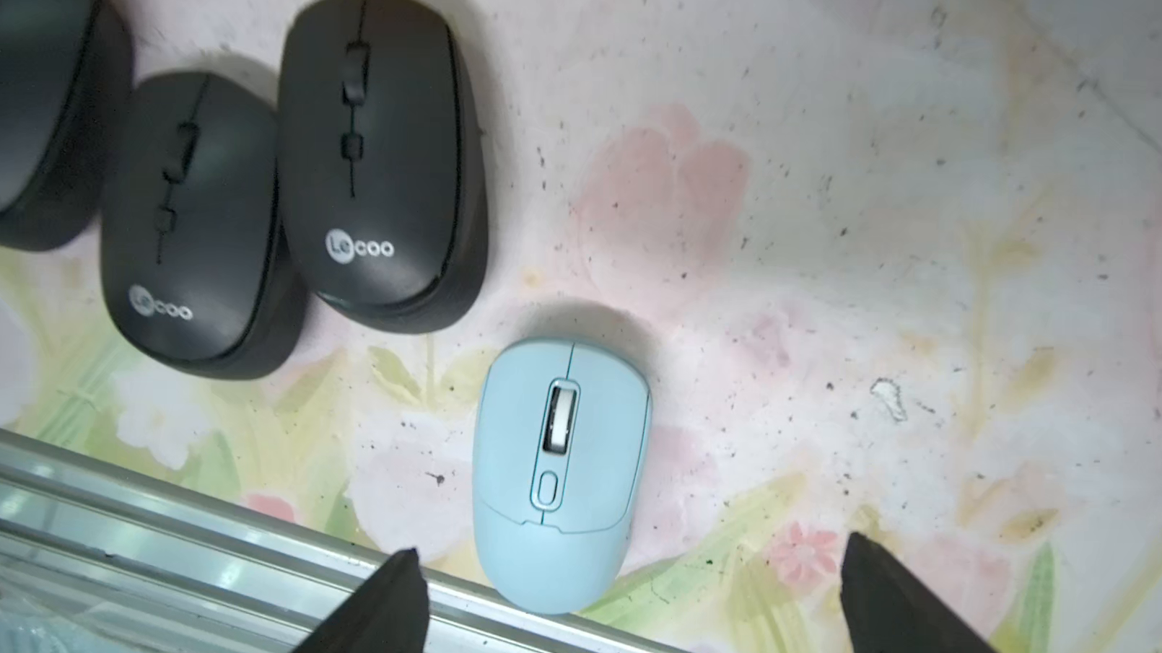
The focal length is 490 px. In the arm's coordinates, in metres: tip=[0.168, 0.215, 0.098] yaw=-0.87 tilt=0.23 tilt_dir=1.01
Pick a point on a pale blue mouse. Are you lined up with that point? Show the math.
Pale blue mouse: pixel (559, 472)
Spot straight below the gripper: (649, 413)
Offset right in the picture ≈ -0.027 m
Offset up in the picture ≈ -0.015 m
Picture right, in the arm's axes = (cos(yaw), sin(yaw)) = (cos(-0.87), sin(-0.87)) = (0.645, -0.764)
Picture up, in the arm's axes = (-sin(yaw), cos(yaw)) = (0.764, 0.645)
Move = offset right × picture right + offset up × picture up = -0.027 × (0.645, -0.764) + (-0.015) × (0.764, 0.645) = (-0.029, 0.011) m
New position = tip + move = (0.168, 0.215) + (-0.029, 0.011) = (0.139, 0.226) m
Distance to move = √((-0.029)² + 0.011²) = 0.031 m
Lined up (within 0.02 m)? 0.031 ≥ 0.02, so no
